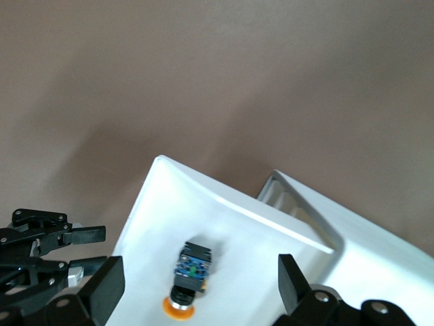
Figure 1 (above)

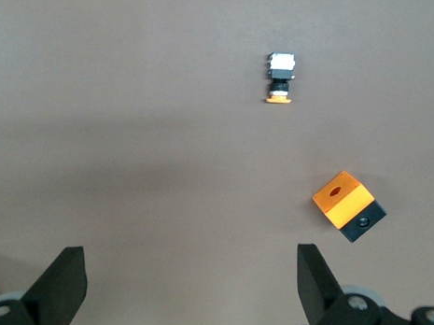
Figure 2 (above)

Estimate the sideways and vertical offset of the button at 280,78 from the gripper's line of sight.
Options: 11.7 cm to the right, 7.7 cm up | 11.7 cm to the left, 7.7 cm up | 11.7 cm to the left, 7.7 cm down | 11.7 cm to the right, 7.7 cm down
11.7 cm to the right, 7.7 cm up
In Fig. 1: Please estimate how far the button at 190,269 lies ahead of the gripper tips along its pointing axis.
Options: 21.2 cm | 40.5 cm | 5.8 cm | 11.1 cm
11.1 cm
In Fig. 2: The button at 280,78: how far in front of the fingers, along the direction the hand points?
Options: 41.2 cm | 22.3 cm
41.2 cm
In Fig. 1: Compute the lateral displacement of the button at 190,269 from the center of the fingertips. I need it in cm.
1.8 cm to the left
